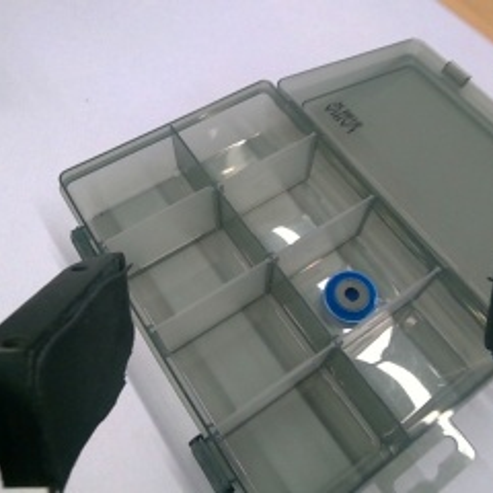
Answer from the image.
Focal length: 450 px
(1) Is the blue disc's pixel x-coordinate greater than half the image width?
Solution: yes
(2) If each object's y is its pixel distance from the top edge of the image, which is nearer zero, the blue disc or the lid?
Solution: the lid
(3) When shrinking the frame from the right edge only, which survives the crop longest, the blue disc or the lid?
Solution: the blue disc
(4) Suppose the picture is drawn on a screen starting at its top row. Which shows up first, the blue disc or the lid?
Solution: the lid
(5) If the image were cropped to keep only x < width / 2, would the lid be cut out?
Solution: yes
